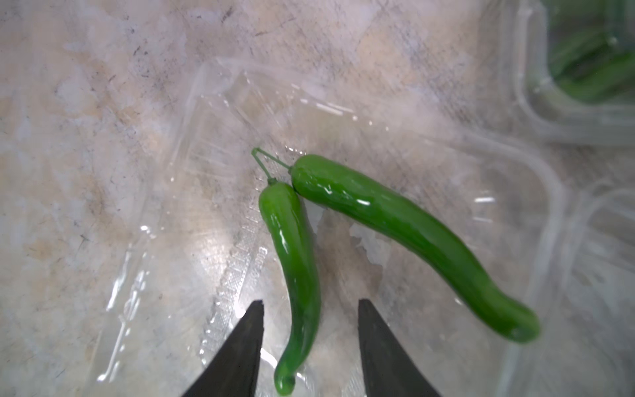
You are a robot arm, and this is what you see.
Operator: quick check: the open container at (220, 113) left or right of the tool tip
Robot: Left, that's it.
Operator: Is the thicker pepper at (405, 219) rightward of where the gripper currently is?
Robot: Yep
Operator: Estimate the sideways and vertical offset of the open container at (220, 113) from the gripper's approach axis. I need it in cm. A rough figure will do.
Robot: Move the gripper 6 centimetres to the left and 7 centimetres up.
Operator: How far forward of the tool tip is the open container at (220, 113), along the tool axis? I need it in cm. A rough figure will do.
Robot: 8 centimetres from the fingertips.
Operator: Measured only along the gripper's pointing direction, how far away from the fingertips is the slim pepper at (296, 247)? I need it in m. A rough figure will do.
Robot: About 0.01 metres along the axis.
